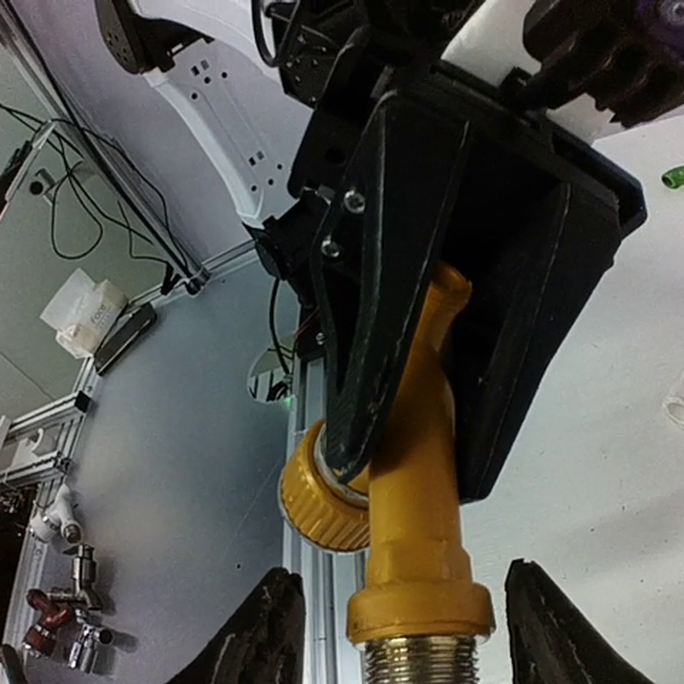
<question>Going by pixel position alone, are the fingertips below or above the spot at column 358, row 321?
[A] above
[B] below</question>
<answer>B</answer>
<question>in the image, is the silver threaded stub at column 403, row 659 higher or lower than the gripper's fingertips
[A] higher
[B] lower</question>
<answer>B</answer>
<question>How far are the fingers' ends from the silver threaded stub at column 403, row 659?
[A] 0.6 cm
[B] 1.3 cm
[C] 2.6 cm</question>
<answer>C</answer>
